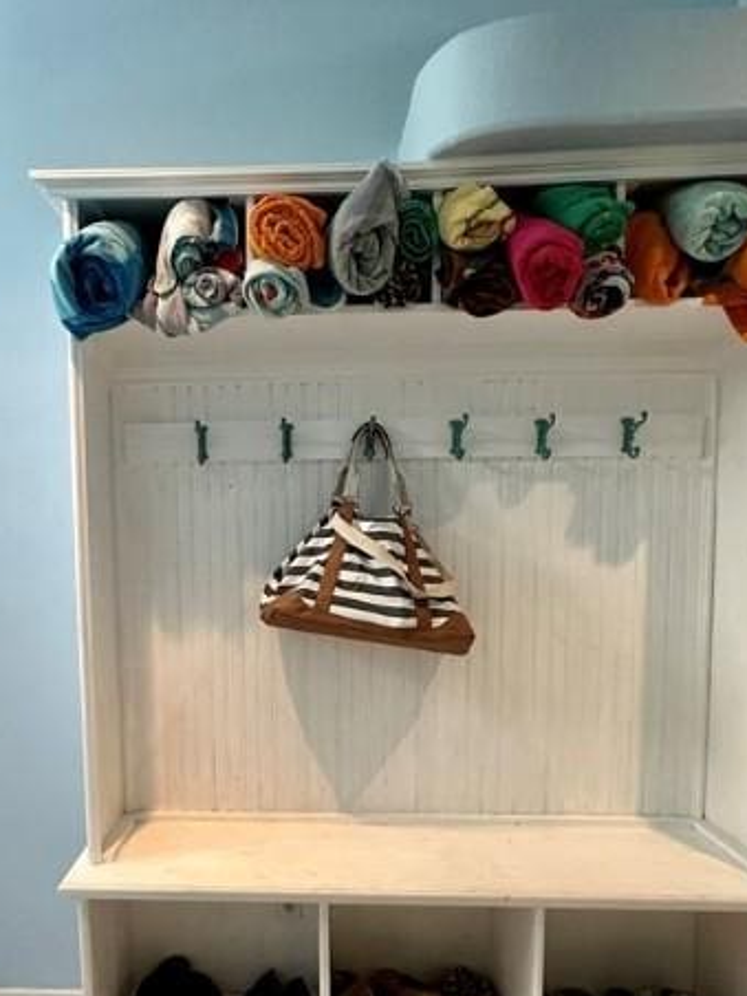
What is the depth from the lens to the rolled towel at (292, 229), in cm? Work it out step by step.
Edge pixels: (245, 233), (327, 233)
Real size across the line of sight ≈ 14.0 cm
Apparent size = 327 - 245 = 82 px
Focal length ≈ 720 px
Depth = focal length * real size / apparent size = 720 * 14.0 / 82 = 122.9 cm
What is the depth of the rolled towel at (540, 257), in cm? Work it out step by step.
Edge pixels: (544, 217), (544, 311)
Real size across the line of sight ≈ 15.7 cm
Apparent size = 311 - 217 = 94 px
Depth = focal length * real size / apparent size = 720 * 15.7 / 94 = 120.3 cm
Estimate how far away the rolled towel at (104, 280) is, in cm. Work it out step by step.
Edge pixels: (95, 221), (95, 335)
Real size across the line of sight ≈ 19.6 cm
Apparent size = 335 - 221 = 114 px
Depth = focal length * real size / apparent size = 720 * 19.6 / 114 = 123.8 cm
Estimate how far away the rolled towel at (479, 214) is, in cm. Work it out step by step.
Edge pixels: (436, 218), (514, 218)
Real size across the line of sight ≈ 13.1 cm
Apparent size = 514 - 436 = 78 px
Depth = focal length * real size / apparent size = 720 * 13.1 / 78 = 120.9 cm
